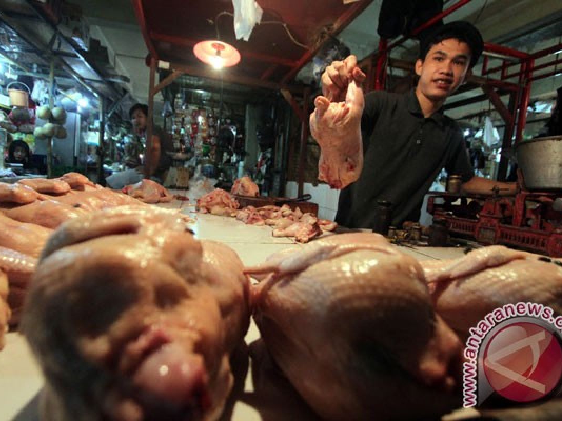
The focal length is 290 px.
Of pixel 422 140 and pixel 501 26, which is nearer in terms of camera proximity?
pixel 422 140

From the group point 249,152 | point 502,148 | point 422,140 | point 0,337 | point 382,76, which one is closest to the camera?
point 0,337

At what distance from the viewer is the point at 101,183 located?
954 centimetres

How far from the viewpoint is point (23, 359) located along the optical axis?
0.79 m

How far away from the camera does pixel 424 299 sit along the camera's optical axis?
2.10 ft

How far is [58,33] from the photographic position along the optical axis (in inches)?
256

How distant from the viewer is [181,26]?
17.1 feet

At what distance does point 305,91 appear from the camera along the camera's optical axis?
7349 mm

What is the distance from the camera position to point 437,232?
2.85 m

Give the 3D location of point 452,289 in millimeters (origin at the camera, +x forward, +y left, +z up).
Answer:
(830, -482, -222)

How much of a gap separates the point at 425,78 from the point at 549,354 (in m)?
3.48

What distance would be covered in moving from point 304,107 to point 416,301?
737 centimetres

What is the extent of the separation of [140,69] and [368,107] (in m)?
11.4

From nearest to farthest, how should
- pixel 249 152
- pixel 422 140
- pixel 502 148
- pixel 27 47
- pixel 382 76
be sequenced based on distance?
pixel 422 140 < pixel 382 76 < pixel 502 148 < pixel 27 47 < pixel 249 152

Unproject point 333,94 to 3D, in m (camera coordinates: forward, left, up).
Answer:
(2.37, -0.42, 0.95)

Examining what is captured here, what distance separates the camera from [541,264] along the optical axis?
81cm

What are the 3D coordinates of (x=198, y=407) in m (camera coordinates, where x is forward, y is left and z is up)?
(0.46, 0.14, -0.32)

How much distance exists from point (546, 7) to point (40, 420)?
7.90 metres

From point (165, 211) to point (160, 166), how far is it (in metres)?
7.66

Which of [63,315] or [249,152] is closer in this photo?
[63,315]

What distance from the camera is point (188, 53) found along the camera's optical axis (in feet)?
21.6

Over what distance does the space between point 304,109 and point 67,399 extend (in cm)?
762

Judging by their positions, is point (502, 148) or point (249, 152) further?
point (249, 152)
